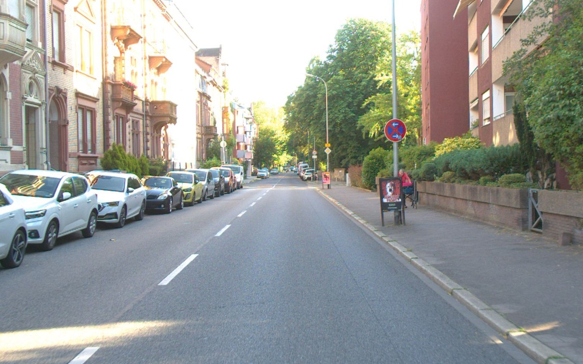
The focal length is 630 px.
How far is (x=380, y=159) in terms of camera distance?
39812 mm

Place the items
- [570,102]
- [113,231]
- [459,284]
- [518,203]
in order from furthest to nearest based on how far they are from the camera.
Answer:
[113,231], [518,203], [570,102], [459,284]

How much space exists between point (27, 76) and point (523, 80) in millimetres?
18383

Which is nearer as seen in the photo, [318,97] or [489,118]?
[489,118]

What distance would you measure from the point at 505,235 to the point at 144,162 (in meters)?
26.8

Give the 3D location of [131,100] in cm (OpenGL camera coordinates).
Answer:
(-941, 460, -3705)

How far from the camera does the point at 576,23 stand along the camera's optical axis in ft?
35.9

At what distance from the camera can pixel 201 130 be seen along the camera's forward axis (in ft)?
230

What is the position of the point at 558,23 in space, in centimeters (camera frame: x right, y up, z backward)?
(551, 313, -1280)

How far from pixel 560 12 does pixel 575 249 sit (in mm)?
4105

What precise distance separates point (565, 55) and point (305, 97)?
6475 cm

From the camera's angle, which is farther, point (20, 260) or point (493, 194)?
point (493, 194)

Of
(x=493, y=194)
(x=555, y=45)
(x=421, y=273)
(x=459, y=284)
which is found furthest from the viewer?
(x=493, y=194)

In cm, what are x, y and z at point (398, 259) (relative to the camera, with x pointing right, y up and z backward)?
(187, -129, -1098)

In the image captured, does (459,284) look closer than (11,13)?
Yes

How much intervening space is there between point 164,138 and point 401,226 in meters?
37.4

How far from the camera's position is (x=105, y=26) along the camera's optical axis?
33471mm

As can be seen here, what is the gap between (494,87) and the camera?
26.1 meters

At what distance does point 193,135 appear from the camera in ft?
202

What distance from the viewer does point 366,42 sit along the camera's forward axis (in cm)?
7366

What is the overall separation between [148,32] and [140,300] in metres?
38.4

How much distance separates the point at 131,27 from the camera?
34.5 metres

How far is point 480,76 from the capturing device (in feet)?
97.8
